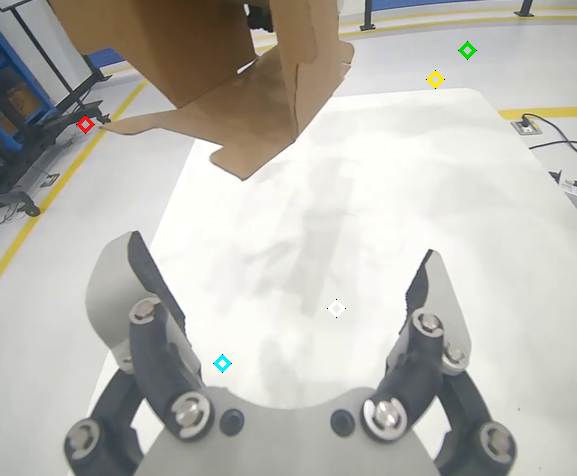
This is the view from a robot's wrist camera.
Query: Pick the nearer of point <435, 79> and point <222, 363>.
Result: Point <222, 363>
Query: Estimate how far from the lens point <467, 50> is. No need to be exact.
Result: 74 in
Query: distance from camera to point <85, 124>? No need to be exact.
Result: 88 in
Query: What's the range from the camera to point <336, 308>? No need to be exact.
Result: 11 in
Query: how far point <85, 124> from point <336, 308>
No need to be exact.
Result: 114 in
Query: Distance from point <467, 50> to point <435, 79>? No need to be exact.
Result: 23 in
